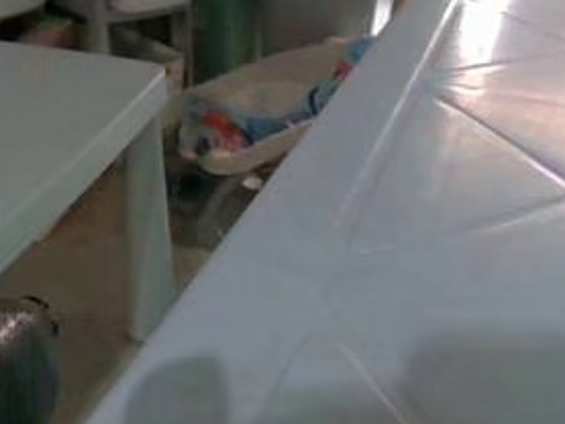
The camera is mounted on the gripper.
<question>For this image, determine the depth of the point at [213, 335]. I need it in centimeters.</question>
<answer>Roughly 20.3 cm.</answer>
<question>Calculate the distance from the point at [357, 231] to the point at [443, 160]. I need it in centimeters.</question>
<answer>Roughly 6.8 cm.</answer>
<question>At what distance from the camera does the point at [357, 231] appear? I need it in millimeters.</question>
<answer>Roughly 257 mm.</answer>
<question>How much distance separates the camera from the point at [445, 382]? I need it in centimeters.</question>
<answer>Roughly 19.3 cm.</answer>
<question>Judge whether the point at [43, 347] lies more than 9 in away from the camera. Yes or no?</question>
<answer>No.</answer>
